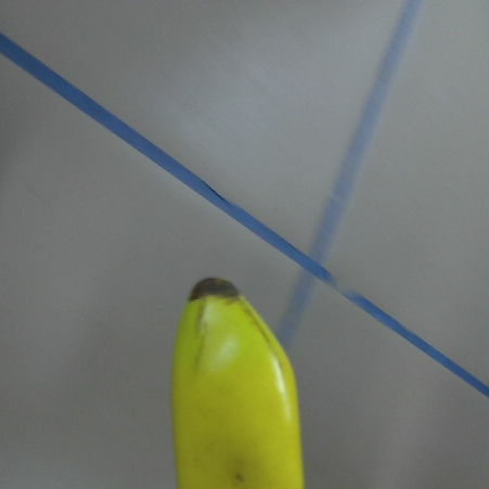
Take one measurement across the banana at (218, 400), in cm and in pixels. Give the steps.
Actual size ≈ 3.1 cm
Edge pixels: (172, 403), (296, 397)
Size in the image = √((296 - 172)² + (403 - 397)²) = 124 px
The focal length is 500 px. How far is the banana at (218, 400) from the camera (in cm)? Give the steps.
Depth = focal length × actual size / size in the image = 500 × 3.1 / 124 = 12.5 cm
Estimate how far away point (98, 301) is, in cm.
32.4
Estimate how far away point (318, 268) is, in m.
0.42
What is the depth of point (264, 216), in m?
0.39
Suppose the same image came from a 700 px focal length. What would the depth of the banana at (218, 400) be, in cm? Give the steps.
Depth = focal length × actual size / size in the image = 700 × 3.1 / 124 = 17.5 cm
